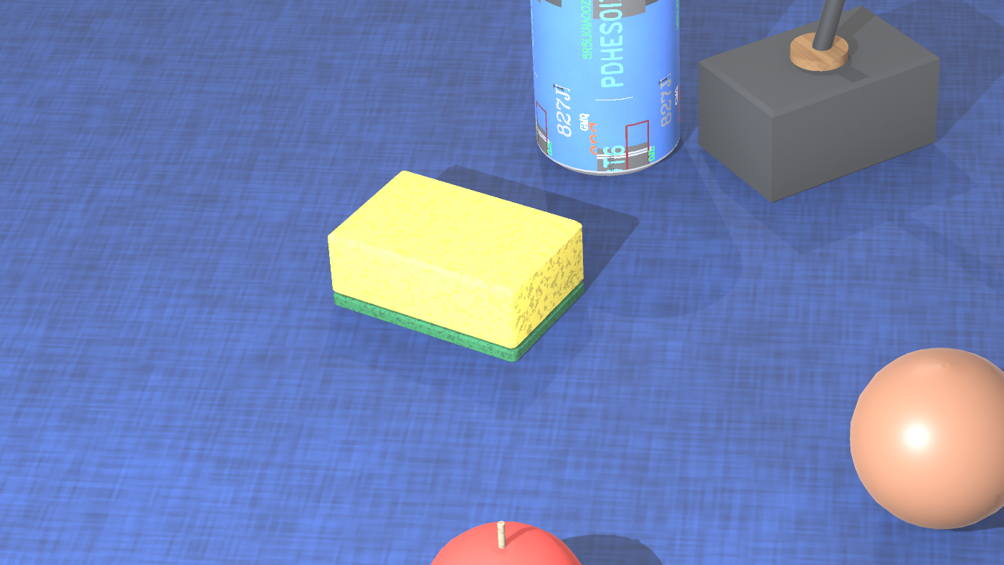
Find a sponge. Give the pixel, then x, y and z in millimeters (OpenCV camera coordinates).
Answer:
(457,264), at (-18, -7, 1067)

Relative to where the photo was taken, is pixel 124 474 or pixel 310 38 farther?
pixel 310 38

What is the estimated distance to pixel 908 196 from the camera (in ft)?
3.806

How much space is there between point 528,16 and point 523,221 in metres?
0.243

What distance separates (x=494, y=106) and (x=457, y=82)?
0.030 metres

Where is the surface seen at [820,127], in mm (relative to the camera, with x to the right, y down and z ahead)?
(140, -68, 1150)

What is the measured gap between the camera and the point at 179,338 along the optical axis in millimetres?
1096

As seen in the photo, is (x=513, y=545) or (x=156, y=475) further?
(x=156, y=475)

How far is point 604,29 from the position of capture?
1136mm

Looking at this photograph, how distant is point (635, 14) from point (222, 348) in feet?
0.754

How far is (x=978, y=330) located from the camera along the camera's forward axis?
107.6 centimetres

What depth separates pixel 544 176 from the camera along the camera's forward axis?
1.186 metres

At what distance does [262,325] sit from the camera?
110.1 cm

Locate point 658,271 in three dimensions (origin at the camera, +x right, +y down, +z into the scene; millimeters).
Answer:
(67, -5, 1121)

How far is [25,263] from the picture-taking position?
3.764 ft

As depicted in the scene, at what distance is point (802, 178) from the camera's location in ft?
3.805

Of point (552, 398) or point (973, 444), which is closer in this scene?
point (973, 444)

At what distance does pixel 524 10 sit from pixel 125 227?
25.7 centimetres
